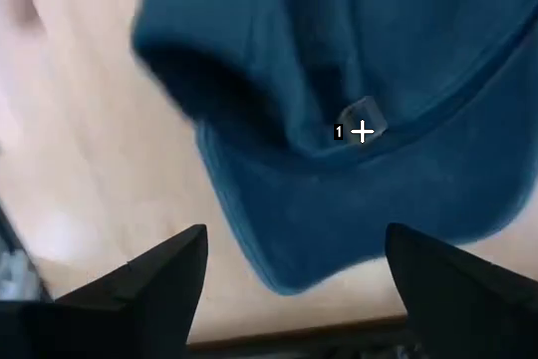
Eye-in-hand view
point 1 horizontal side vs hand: Right.
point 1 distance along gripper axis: 3 inches.
